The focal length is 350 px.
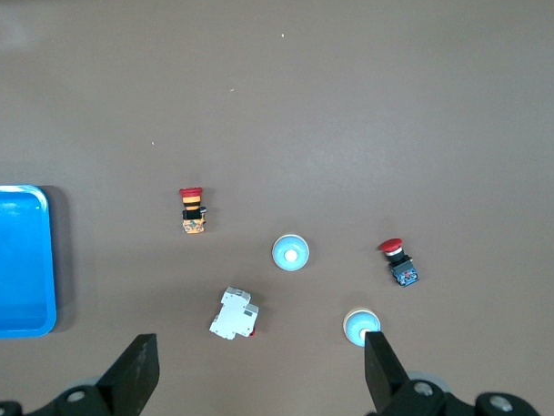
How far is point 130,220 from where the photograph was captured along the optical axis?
62.9 centimetres

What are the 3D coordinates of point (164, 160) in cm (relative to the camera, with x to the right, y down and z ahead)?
(-19.8, -8.3, 62.2)

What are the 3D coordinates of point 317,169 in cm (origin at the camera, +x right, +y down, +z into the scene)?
(7.1, -6.7, 61.5)

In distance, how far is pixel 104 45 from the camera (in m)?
0.617

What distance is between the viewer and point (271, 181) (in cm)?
61.8

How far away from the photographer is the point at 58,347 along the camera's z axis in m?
0.644

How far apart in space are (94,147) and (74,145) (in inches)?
1.42

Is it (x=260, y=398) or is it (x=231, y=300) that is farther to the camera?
(x=260, y=398)

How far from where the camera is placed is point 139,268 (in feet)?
2.076

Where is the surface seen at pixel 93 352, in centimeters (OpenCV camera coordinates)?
(-33.6, 26.5, 64.2)

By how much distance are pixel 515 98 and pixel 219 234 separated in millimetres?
566

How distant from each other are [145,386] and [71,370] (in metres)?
0.646

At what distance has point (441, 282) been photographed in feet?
2.023

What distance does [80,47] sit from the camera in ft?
2.028

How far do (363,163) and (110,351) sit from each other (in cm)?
56.8

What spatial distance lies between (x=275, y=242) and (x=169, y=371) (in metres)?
0.307

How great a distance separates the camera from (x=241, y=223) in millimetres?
623

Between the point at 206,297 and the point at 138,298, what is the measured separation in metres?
0.122

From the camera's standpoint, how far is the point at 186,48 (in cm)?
61.2
